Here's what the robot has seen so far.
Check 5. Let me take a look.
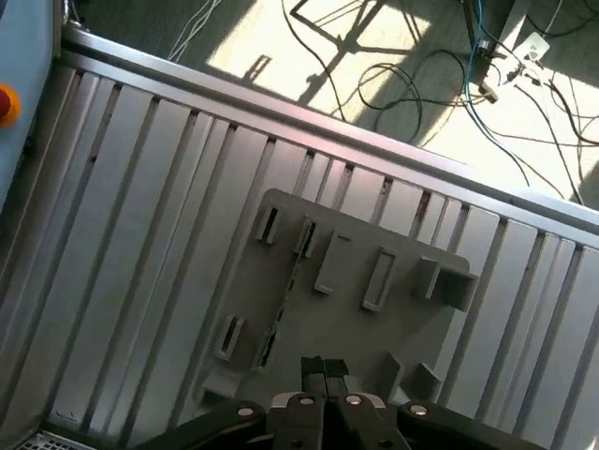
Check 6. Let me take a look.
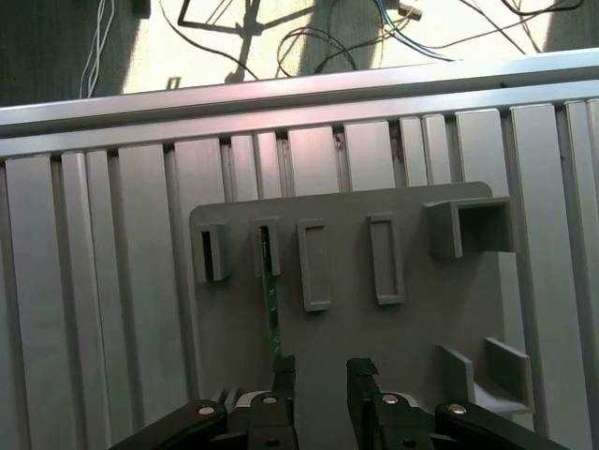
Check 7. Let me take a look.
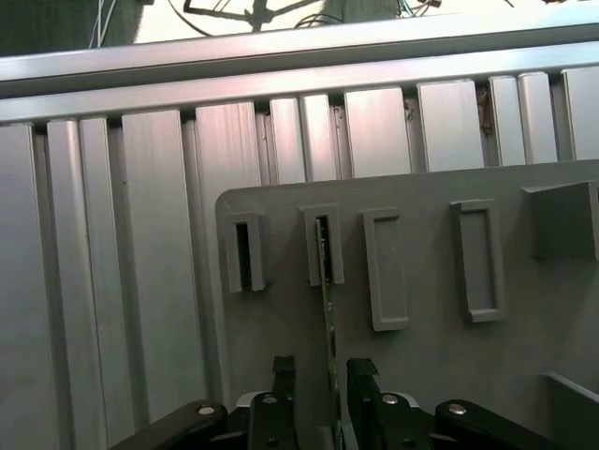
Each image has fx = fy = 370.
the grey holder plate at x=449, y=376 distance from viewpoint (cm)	19
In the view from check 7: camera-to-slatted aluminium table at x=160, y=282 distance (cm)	19
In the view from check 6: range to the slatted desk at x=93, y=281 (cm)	26
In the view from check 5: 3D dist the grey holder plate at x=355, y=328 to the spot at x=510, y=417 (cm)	18
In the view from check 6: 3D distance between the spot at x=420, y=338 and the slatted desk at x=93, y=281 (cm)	23
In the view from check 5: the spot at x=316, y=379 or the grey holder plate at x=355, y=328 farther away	grey holder plate at x=355, y=328
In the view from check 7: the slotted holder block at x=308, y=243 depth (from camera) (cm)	17
